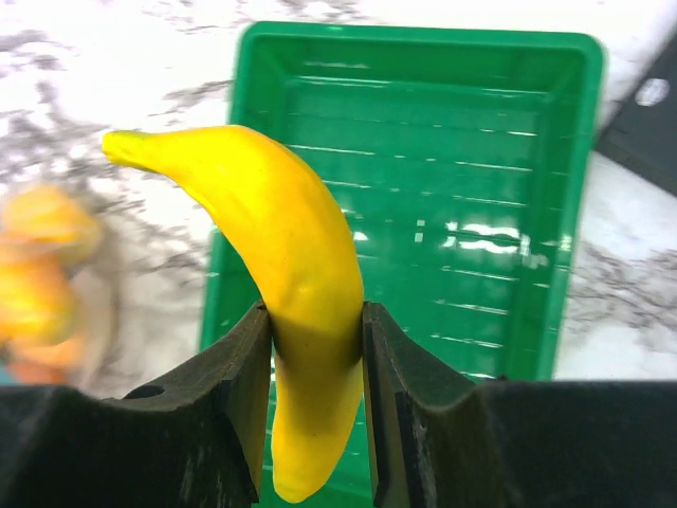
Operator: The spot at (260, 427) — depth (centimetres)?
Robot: I'd say 11.1 centimetres.
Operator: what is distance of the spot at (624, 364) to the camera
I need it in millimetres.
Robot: About 308 millimetres.
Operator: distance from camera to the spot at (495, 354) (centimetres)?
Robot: The depth is 32.4 centimetres.
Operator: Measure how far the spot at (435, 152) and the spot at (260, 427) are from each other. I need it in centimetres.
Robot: My estimate is 27.3 centimetres.
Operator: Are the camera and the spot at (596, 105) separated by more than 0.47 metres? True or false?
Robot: false
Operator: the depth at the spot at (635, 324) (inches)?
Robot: I'd say 12.1 inches.
